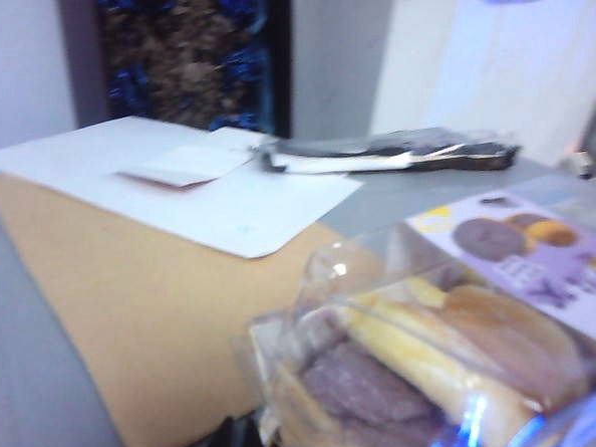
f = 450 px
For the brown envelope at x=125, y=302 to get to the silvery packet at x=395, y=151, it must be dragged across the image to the right.
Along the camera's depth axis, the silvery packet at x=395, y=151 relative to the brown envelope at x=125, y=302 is farther.
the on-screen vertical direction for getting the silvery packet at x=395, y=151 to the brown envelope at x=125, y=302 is down
